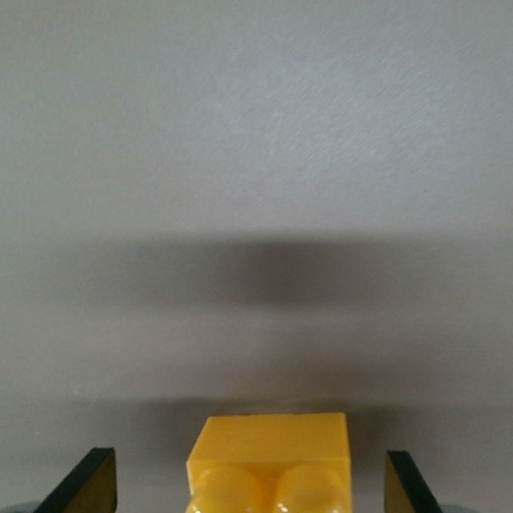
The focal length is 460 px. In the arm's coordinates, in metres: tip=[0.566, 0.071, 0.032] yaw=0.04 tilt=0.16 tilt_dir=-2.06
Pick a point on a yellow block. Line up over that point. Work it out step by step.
Yellow block: pixel (270, 490)
Where the gripper would land: (266, 404)
Offset right in the image ≈ 0.005 m
Offset up in the image ≈ -0.015 m
Image right, in the arm's axes = (cos(yaw), sin(yaw)) = (cos(0.04), sin(0.04)) = (0.999, 0.040)
Image up, in the arm's axes = (-sin(yaw), cos(yaw)) = (-0.040, 0.999)
Move = offset right * image right + offset up * image up = 0.005 * (0.999, 0.040) + (-0.015) * (-0.040, 0.999) = (0.006, -0.015) m
Goal = tip + move = (0.566, 0.071) + (0.006, -0.015) = (0.572, 0.056) m
Length of the move = sqrt(0.006^2 + (-0.015)^2) = 0.016 m
Lined up already (within 0.02 m)? 0.016 < 0.02, so yes
